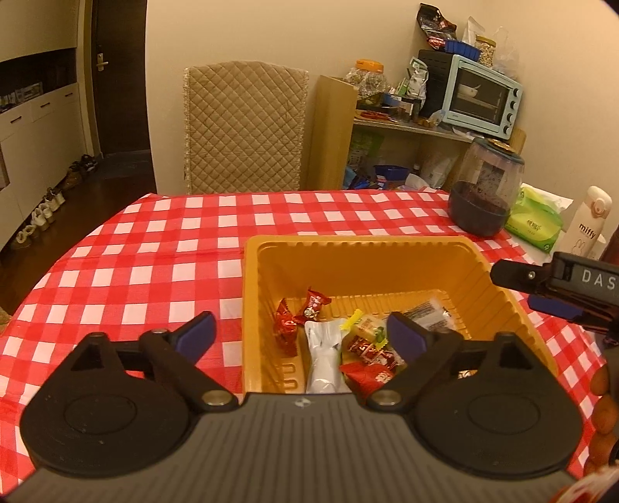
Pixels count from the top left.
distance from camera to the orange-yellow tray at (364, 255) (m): 0.300
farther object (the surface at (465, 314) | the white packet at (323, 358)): surface at (465, 314)
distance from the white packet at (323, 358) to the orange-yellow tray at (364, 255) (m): 0.121
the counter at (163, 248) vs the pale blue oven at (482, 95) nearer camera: counter
